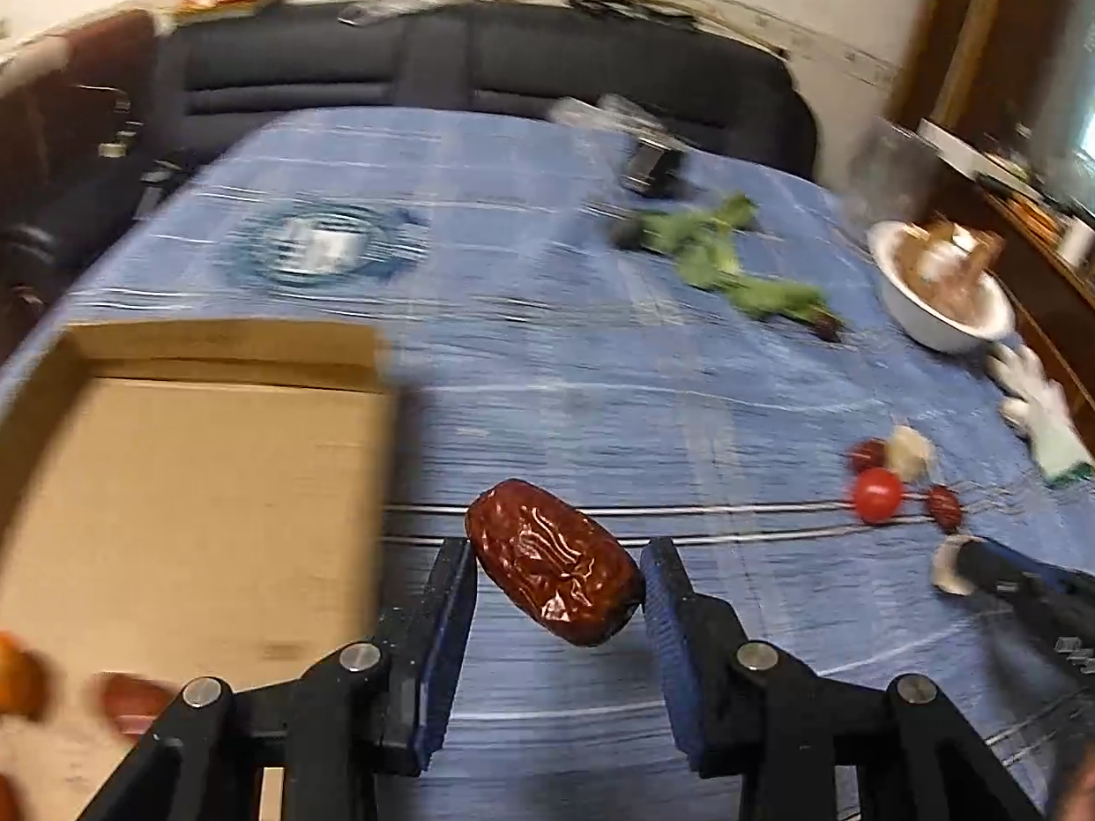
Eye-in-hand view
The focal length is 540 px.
the wrinkled red date near column 554, row 563_width = 1.0 inches
farther of the wrinkled red date near column 554, row 563 and the open cardboard box near column 148, row 524 = the open cardboard box
object length the wrinkled red date near column 554, row 563 = 1.7 inches
